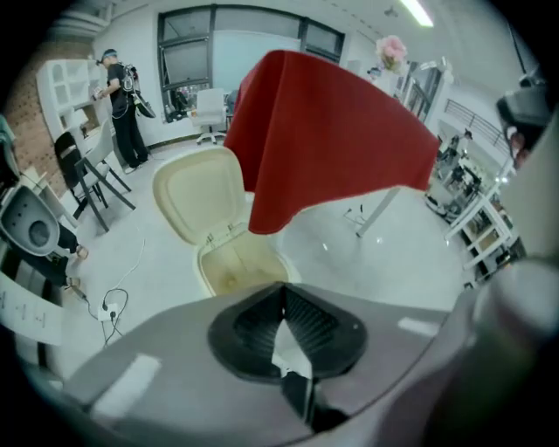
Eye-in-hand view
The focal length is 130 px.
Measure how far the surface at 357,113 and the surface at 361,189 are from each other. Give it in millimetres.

243 millimetres

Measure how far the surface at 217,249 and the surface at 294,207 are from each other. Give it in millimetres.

246 millimetres

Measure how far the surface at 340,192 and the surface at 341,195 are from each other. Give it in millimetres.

14 millimetres

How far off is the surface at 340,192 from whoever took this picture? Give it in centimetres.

35.1 centimetres

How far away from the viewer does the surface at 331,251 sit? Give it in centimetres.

83.5 centimetres

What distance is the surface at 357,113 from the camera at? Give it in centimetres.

19.5 centimetres

